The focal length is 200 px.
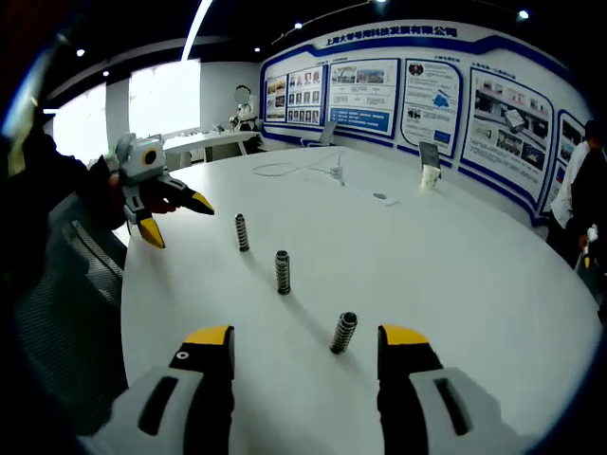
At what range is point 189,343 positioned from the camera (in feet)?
0.246

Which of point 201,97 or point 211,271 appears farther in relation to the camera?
point 201,97

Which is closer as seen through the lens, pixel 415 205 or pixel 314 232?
pixel 314 232

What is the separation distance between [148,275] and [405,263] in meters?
0.398

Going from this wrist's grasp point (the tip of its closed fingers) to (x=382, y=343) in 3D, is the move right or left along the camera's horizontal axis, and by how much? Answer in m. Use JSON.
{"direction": "right", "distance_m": 0.034}

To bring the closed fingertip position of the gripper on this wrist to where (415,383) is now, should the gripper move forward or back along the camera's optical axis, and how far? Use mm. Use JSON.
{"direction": "back", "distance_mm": 78}

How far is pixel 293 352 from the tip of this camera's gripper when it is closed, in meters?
0.069

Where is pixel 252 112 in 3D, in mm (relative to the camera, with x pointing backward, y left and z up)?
(-2408, 775, 1744)

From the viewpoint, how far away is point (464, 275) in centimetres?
25.7

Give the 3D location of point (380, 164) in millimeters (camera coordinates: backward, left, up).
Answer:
(-864, -351, 331)

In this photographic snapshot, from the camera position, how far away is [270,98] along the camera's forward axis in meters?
3.665

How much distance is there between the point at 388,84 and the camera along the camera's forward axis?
1696 millimetres

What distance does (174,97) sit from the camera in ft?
9.090

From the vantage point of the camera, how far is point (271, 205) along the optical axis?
1.410 ft

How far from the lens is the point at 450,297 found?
0.222 meters

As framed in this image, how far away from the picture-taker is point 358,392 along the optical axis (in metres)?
0.131

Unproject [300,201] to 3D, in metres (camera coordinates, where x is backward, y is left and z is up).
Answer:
(-0.451, 0.015, 0.074)

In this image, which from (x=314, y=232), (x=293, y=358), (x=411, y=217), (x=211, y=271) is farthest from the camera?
(x=411, y=217)

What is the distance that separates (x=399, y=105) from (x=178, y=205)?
2.364m

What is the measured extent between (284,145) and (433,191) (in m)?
3.691

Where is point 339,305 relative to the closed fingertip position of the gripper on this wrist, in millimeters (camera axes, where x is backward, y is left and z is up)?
(-93, -33, -21)

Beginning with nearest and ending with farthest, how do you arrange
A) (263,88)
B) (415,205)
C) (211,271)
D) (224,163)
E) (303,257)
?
(211,271) → (303,257) → (415,205) → (224,163) → (263,88)

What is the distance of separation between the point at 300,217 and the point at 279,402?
0.318 m

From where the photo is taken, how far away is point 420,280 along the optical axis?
253 mm

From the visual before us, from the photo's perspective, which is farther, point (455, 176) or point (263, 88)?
point (263, 88)

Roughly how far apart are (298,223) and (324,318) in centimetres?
20.4

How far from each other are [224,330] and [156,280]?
8.51 inches
